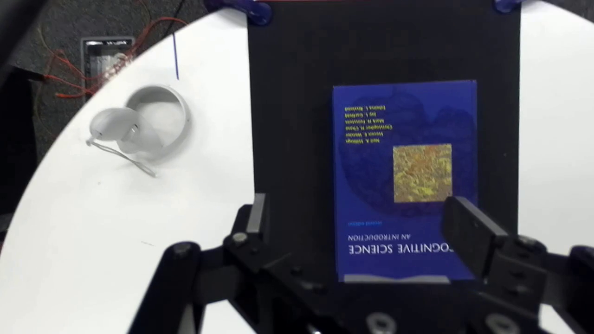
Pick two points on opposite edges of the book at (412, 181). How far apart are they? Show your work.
Real size: about 18.1 cm
Opposite edges: (334, 182), (477, 181)
Apparent size = sqrt((477 - 334)^2 + (182 - 181)^2) = 143 px
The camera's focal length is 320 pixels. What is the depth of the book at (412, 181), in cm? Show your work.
Depth = focal length * real size / apparent size = 320 * 18.1 / 143 = 40.5 cm
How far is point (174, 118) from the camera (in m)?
0.456
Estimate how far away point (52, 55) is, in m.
1.206
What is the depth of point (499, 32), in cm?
43.2
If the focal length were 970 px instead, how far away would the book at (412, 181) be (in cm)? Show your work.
Depth = focal length * real size / apparent size = 970 * 18.1 / 143 = 122.8 cm
